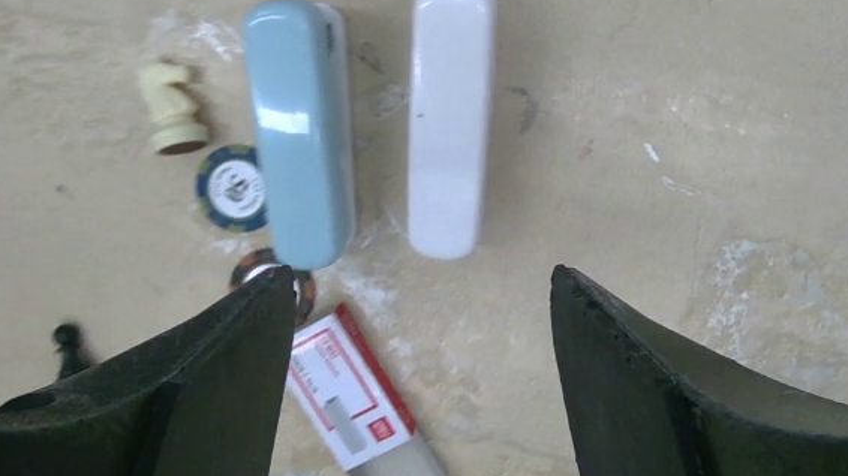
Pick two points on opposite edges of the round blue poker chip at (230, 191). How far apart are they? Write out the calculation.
Physical size: about 3.9 cm
Opposite edges: (227, 145), (233, 231)
Apparent size = sqrt((233 - 227)^2 + (231 - 145)^2) = 86 px
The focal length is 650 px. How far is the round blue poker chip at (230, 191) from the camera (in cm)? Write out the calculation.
Depth = focal length * physical size / apparent size = 650 * 3.9 / 86 = 29.5 cm
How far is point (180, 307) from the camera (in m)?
0.308
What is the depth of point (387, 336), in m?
0.299
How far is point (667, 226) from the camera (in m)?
0.277
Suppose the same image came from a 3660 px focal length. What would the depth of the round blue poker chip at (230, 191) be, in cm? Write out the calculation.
Depth = focal length * physical size / apparent size = 3660 * 3.9 / 86 = 166.0 cm
